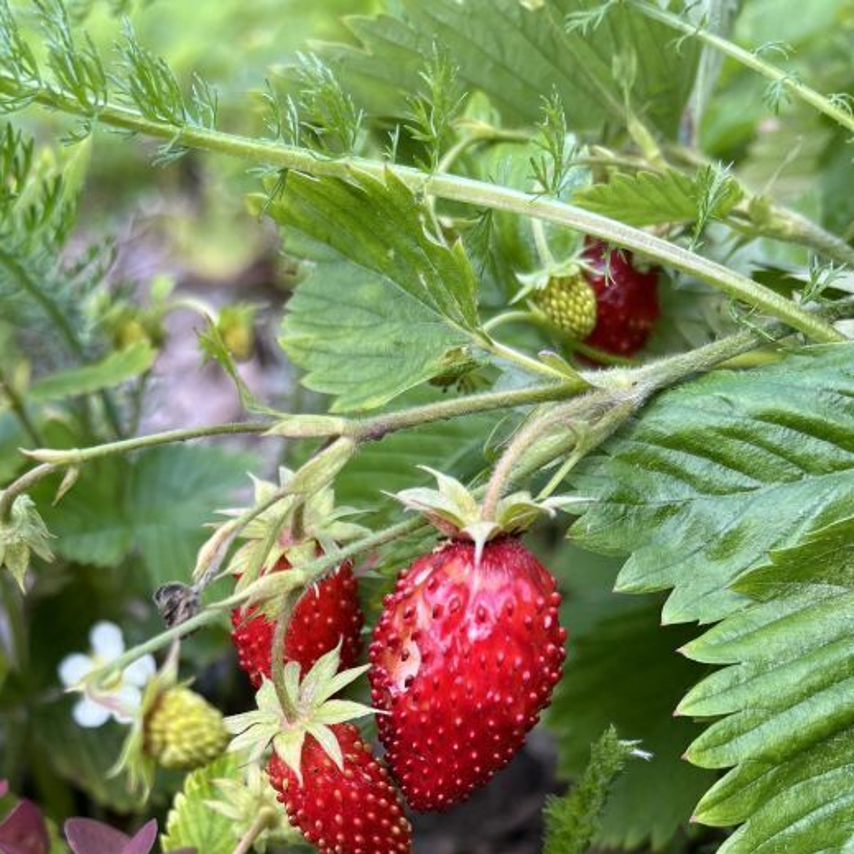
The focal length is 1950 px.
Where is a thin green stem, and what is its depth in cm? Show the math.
Pixel: (468, 196)
Edge pixels: (46, 91), (836, 334)
Apparent size = √((836 − 46)² + (334 − 91)²) = 827 px
True size ≈ 6.9 cm
Distance = focal length × true size / apparent size = 1950 × 6.9 / 827 = 16.3 cm
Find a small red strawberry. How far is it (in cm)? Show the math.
Pixel: (464, 654)
Edge pixels: (438, 808), (468, 496)
Apparent size = √((468 − 438)² + (808 − 496)²) = 313 px
True size ≈ 2.5 cm
Distance = focal length × true size / apparent size = 1950 × 2.5 / 313 = 15.6 cm
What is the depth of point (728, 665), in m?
0.160
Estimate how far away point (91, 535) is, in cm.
20.9
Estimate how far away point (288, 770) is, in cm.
15.7
